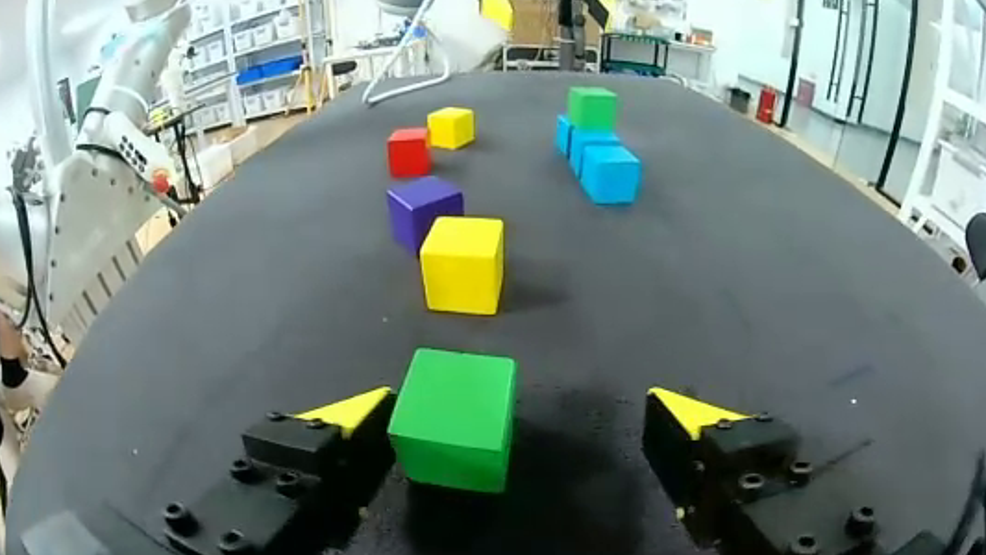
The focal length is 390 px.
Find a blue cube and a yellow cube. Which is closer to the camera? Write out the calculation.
Blue cube: at (611, 169), depth ≈ 24.0 cm
Yellow cube: at (463, 246), depth ≈ 15.1 cm
Comparison: 15.1 < 24.0
Answer: yellow cube
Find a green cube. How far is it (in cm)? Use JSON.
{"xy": [452, 417], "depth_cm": 8.9}
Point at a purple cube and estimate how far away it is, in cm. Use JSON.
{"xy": [422, 200], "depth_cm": 18.4}
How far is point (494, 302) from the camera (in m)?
0.161
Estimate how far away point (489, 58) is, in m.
3.847
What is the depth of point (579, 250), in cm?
20.6
